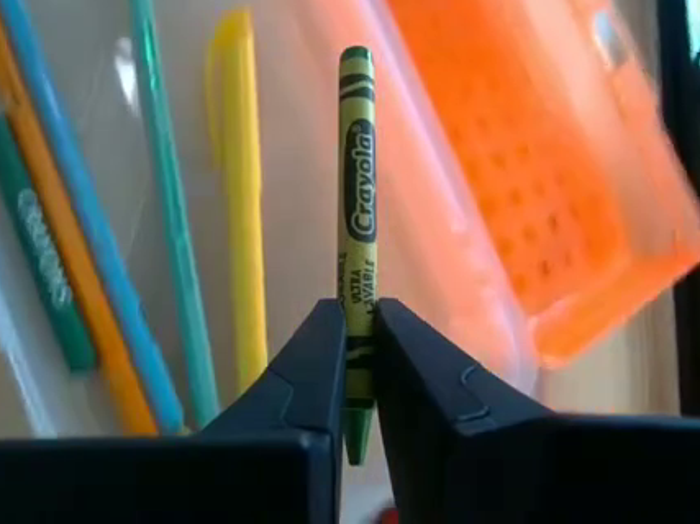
Looking down the gripper's axis, the fingertips are behind the orange pencil by 1.8 inches.
The side offset from the fingertips to the orange pencil works out to 3.3 inches to the left.
Right now, the short green crayon is 3.6 inches from the gripper tips.
The distance separating the orange lid from the fingertips is 5.7 inches.
On the wrist cam picture, the orange pencil is away from where the fingers aim, vertically, by 0.5 inches up.
